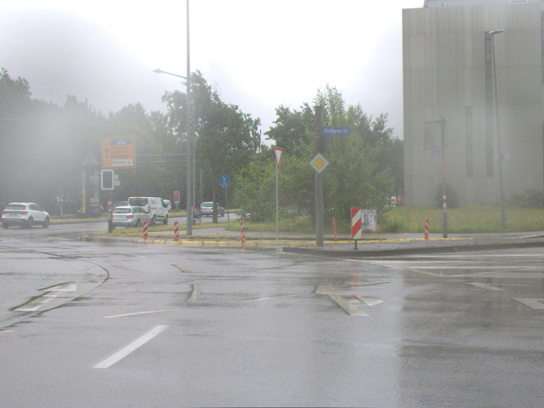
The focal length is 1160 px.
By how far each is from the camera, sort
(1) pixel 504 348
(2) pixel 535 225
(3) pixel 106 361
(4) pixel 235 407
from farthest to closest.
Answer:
(2) pixel 535 225 > (1) pixel 504 348 > (3) pixel 106 361 > (4) pixel 235 407

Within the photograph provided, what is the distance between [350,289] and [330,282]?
52 centimetres

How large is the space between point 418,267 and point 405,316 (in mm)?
1258

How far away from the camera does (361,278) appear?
1105 inches

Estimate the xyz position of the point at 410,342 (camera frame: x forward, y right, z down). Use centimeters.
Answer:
(2783, 331, 330)

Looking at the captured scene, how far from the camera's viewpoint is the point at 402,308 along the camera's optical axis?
28003 millimetres

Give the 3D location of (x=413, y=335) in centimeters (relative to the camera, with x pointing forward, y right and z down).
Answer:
(2799, 340, 314)

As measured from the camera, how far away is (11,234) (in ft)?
231

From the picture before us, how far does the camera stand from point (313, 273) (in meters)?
28.4

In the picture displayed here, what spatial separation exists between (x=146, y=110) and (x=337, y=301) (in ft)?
95.6

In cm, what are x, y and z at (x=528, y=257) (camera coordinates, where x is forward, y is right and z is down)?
(2783, 613, 126)

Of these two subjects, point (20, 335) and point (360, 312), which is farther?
point (360, 312)

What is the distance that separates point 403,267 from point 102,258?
97.1ft

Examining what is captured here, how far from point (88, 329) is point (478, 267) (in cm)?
1306

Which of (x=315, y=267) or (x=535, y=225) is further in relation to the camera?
(x=535, y=225)

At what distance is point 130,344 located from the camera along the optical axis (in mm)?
10765

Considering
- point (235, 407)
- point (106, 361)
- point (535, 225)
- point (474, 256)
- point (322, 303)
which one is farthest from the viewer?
point (535, 225)

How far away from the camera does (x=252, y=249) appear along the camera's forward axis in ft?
123

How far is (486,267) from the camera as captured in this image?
23585mm

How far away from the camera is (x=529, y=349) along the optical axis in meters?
11.1

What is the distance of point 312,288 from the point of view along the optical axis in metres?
28.3

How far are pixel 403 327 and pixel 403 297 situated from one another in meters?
0.74

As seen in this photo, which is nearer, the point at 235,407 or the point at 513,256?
the point at 235,407
